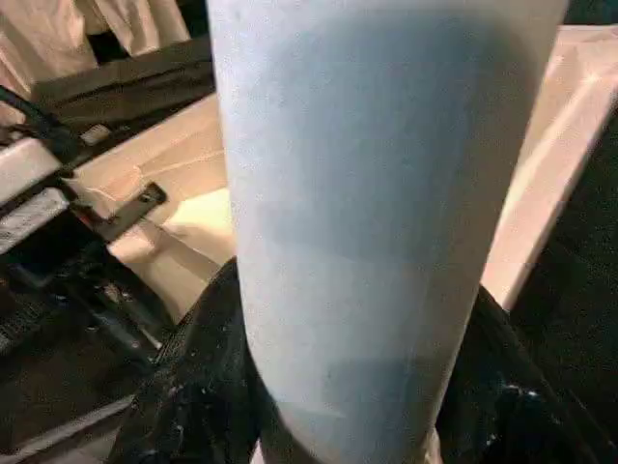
Seen from the camera, point column 204, row 66 lies at a depth of 66.5 centimeters.
Seen from the camera, the leg seen at column 385, row 212 lies at a depth of 4.8 centimeters.
Seen from the camera, point column 218, row 287 lies at a depth of 8.0 centimeters.
Seen from the camera, point column 99, row 273 lies at a depth of 21.3 centimeters.
